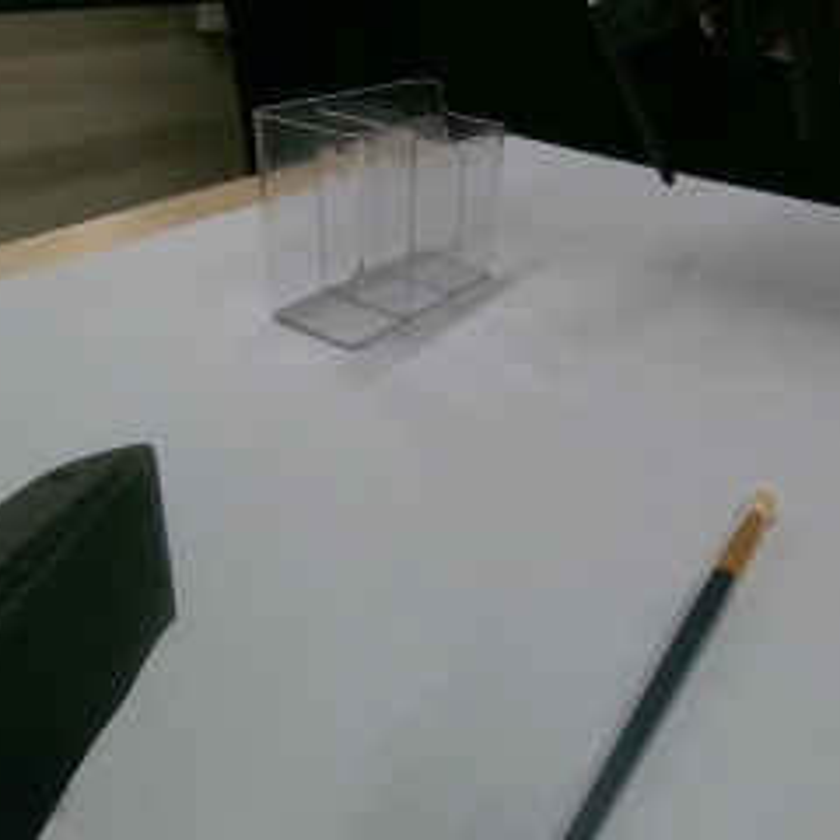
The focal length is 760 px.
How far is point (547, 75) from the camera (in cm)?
104.5
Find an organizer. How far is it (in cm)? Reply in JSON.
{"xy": [383, 166], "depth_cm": 33.4}
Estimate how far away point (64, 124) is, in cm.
150.7
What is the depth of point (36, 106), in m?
1.451
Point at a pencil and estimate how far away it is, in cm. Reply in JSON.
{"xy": [701, 617], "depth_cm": 23.2}
